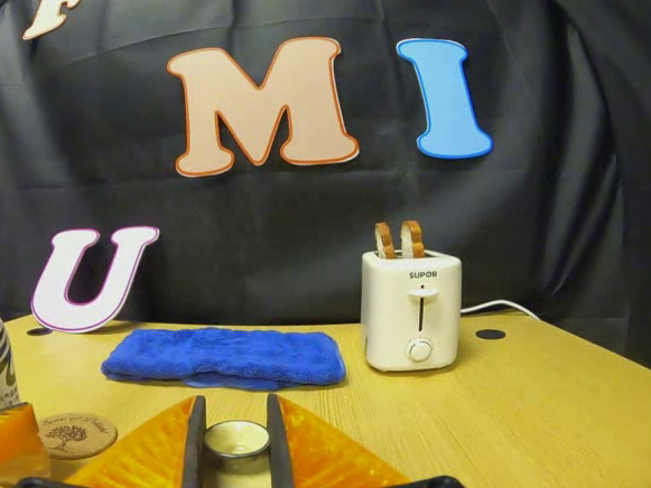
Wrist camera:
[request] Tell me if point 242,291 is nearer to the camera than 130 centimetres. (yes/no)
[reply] Yes.
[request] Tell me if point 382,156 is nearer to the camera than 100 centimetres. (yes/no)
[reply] Yes.
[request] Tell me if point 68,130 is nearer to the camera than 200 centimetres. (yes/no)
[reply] Yes.
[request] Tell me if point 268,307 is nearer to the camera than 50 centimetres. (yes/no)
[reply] No.
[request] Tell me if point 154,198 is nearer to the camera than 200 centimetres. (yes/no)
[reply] Yes.
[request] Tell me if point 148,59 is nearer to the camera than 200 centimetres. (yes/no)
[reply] Yes.
